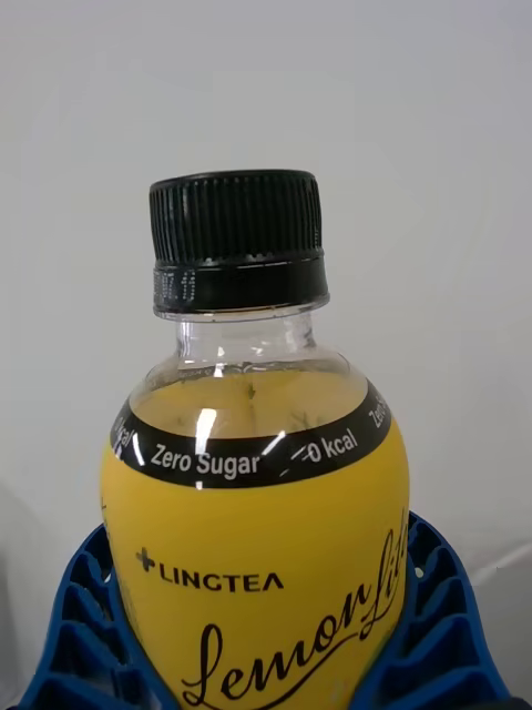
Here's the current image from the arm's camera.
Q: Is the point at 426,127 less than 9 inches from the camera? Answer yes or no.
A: No
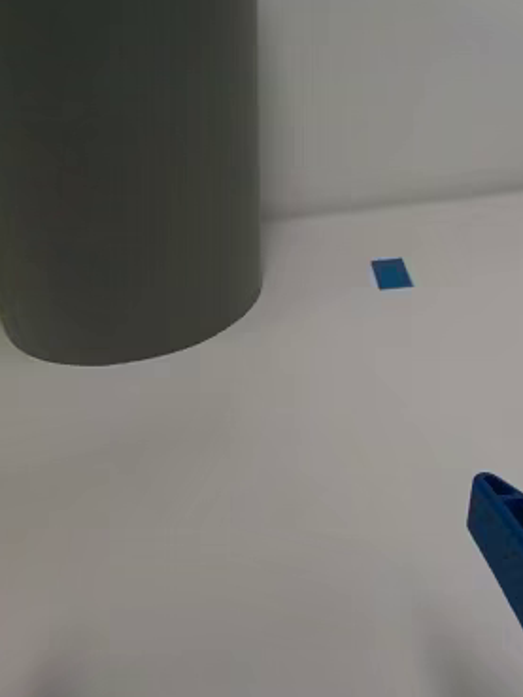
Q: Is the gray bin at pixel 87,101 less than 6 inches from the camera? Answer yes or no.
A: No
